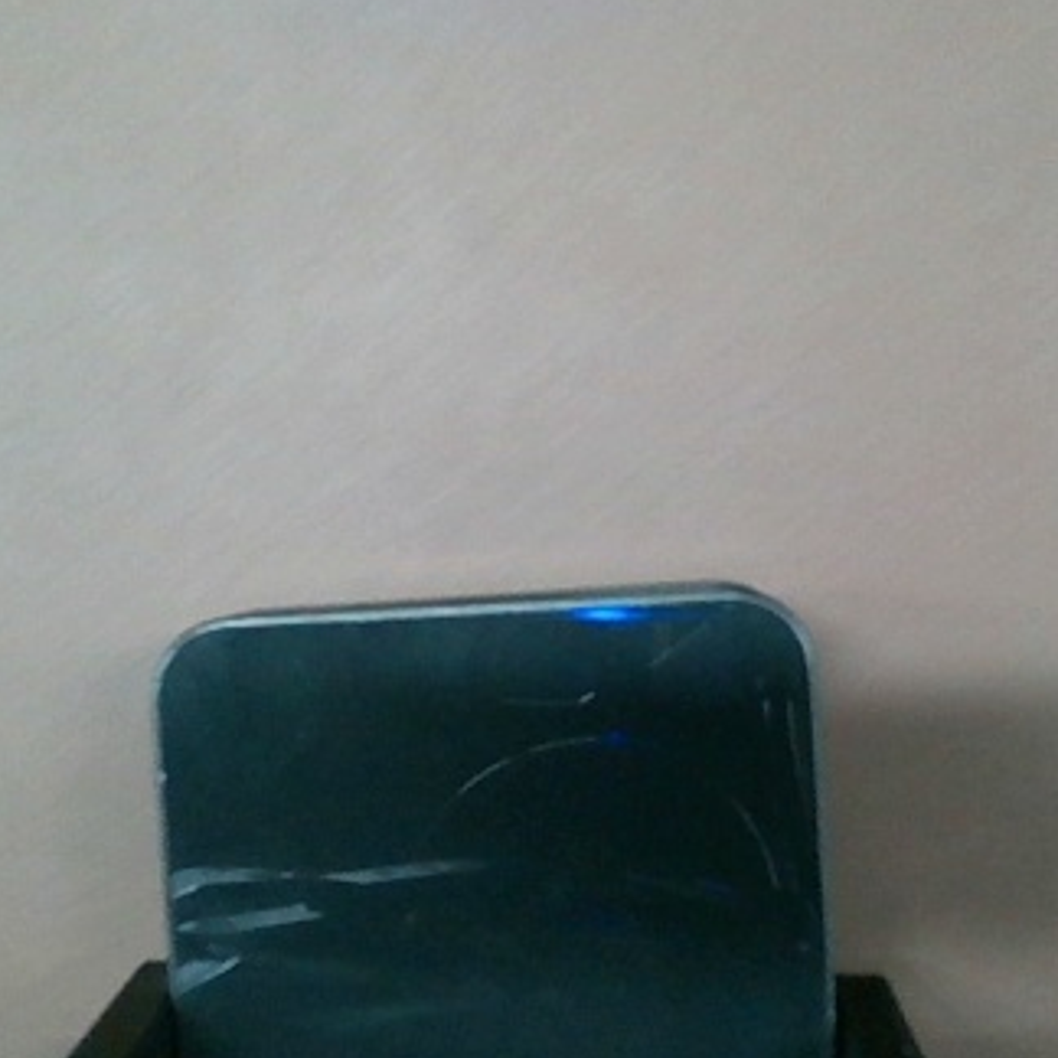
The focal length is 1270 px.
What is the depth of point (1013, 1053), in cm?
15.9
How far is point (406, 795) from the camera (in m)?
0.142
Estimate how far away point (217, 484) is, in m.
0.163
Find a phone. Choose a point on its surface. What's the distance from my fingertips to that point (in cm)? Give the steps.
Where the fingertips would meet: pixel (525, 1020), depth ~ 16.4 cm
Phone: pixel (494, 896), depth ~ 14.1 cm
Ahead = object depth - fingertip depth = 14.1 - 16.4 = -2.3 cm
Right of the fingertips ~ -0.2 cm
Down from the fingertips ~ -2.2 cm
Straight-line distance = sqrt(ahead**2 + right**2 + down**2) = sqrt((-2.3)**2 + (-0.2)**2 + (-2.2)**2) = 3.2 cm
